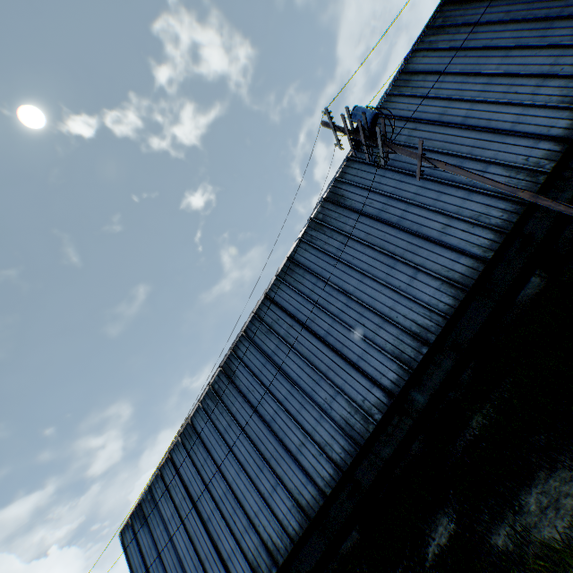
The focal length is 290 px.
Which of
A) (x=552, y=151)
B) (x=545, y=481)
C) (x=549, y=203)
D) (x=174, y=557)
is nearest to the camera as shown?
(x=545, y=481)

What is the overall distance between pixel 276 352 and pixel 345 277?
6034mm

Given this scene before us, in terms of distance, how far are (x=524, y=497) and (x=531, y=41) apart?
19.1 m

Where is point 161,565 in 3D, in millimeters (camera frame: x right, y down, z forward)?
(-7779, 17370, 17844)

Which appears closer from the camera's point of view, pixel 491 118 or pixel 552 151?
pixel 552 151

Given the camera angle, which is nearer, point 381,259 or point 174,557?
point 381,259

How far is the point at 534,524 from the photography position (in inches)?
192

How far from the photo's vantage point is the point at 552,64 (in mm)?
12875

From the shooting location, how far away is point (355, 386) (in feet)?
46.2

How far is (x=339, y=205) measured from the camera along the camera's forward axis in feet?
56.7

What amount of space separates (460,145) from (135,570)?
105ft

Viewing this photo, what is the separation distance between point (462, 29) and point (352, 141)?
1254 centimetres

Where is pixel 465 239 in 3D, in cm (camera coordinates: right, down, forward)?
(814, -214, 1305)

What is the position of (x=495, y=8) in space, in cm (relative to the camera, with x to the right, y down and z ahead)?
(1096, -1457, 1502)

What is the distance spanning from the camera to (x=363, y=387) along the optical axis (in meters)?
13.9

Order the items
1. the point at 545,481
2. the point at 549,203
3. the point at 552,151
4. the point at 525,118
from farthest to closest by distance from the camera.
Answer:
the point at 525,118, the point at 552,151, the point at 549,203, the point at 545,481

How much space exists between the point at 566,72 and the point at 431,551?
1891cm

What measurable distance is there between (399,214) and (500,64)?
861 centimetres

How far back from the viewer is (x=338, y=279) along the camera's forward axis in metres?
16.1

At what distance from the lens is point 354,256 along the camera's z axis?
1591 cm

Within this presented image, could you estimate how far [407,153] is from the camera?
934 cm

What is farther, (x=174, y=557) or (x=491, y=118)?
(x=174, y=557)

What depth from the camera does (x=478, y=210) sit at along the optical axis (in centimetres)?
1305
